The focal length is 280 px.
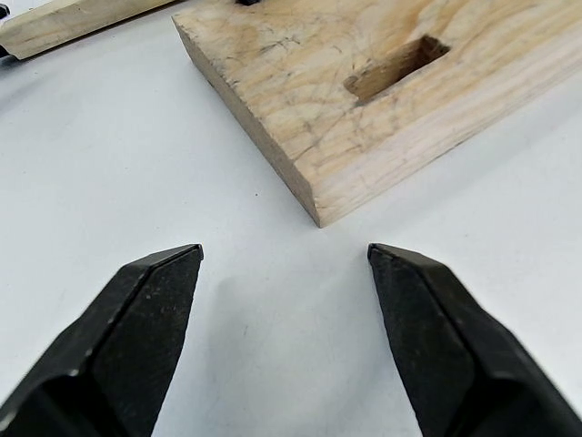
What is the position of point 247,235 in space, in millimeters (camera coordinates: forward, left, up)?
(118, 17, 0)

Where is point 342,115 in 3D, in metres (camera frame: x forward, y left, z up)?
(0.097, -0.019, 0.042)

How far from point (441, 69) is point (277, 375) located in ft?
0.396

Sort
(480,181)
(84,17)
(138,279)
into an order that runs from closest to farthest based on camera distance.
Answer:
1. (138,279)
2. (480,181)
3. (84,17)

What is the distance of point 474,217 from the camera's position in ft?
0.344

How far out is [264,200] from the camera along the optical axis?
12.4 cm

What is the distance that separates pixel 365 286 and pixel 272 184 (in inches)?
2.39

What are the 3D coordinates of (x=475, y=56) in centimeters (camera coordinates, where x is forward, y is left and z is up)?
(9.9, -6.7, 6.4)

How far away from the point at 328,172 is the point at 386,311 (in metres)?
0.047

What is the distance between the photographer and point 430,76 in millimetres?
98

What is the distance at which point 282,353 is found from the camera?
0.311 feet

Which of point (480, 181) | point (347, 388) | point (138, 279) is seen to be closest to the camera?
point (138, 279)

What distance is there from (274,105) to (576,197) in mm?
119

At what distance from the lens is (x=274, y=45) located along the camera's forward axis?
12.4 centimetres

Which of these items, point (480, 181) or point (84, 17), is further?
point (84, 17)

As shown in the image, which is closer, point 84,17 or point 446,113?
point 446,113

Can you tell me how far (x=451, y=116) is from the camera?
0.099 m

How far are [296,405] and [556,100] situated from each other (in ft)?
0.541

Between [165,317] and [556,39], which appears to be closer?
[165,317]

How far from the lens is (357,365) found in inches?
3.52

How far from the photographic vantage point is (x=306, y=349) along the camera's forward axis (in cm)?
9.4

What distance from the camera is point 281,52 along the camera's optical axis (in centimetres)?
12.1

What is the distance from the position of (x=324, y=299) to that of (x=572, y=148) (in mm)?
118
